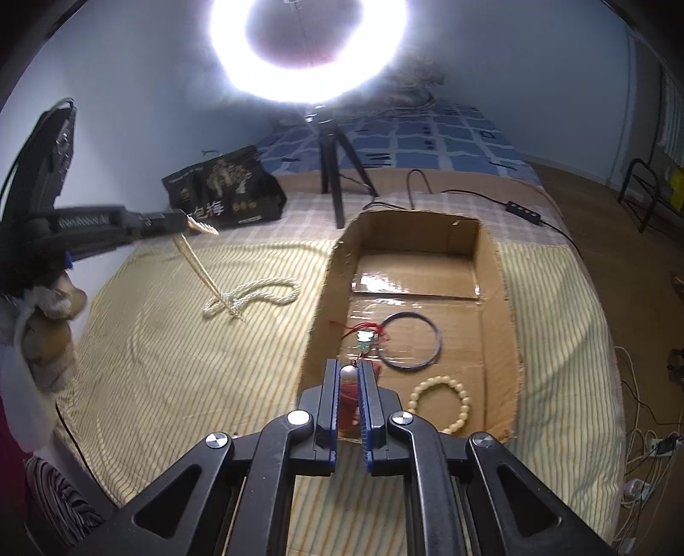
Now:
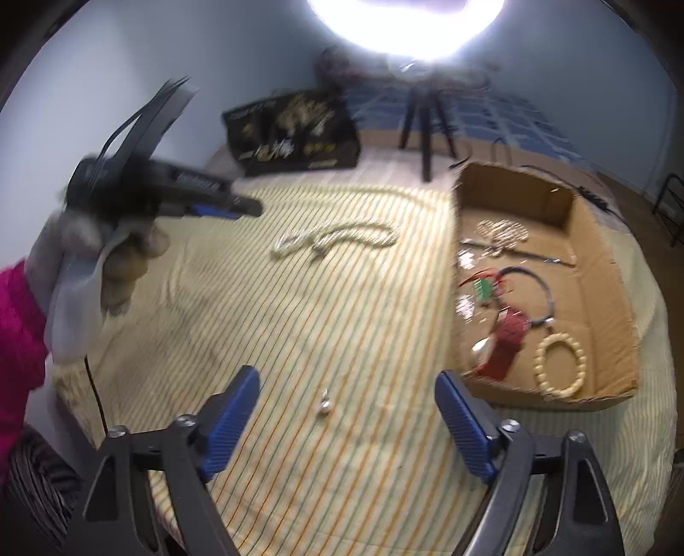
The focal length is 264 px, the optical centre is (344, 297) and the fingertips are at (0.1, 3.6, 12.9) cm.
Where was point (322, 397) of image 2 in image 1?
[233, 432]
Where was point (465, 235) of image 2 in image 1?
[359, 284]
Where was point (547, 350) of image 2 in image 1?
[422, 394]
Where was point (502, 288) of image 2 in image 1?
[380, 337]
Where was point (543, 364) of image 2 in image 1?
[415, 408]
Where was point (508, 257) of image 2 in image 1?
[402, 301]
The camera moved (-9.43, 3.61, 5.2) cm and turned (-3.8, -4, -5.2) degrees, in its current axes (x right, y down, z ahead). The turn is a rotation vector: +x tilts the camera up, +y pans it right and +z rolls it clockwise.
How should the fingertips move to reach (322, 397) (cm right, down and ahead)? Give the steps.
In image 1: (233, 432)
Lens distortion: too large to triangulate
Estimated depth ≈ 20.1 cm
Right of the camera ≈ -1.8 cm
Down from the camera ≈ 8.1 cm
From the fingertips = (right, down, depth) - fingertips = (-1.8, 8.1, 20.1) - (0.1, 3.6, 12.9) = (-1.9, 4.5, 7.2) cm
Between the fingers? no
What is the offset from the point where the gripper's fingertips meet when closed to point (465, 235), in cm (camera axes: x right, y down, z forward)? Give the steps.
In image 1: (359, 284)
Lens distortion: too large to triangulate
Estimated depth ≈ 26.8 cm
Right of the camera ≈ 13.6 cm
Down from the camera ≈ -6.9 cm
From the fingertips = (right, down, depth) - fingertips = (13.6, -6.9, 26.8) - (0.1, 3.6, 12.9) = (13.5, -10.5, 13.9) cm
Between the fingers? no
